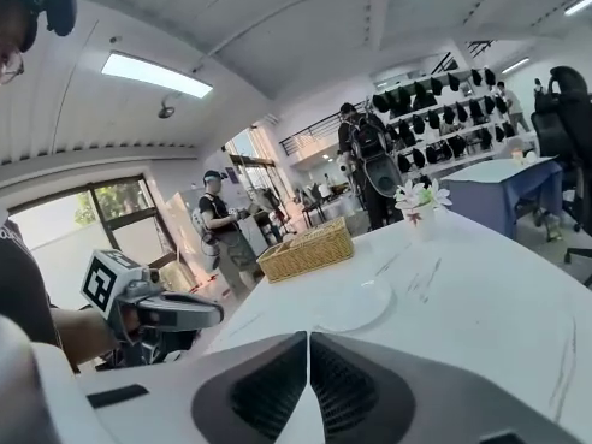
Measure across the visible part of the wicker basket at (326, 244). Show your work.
True size ≈ 30.4 cm
Edge pixels: (260, 266), (349, 236)
Apparent size = √((349 - 260)² + (266 - 236)²) = 94 px
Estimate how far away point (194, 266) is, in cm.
271.6
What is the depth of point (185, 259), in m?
2.719
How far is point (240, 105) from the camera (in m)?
2.573
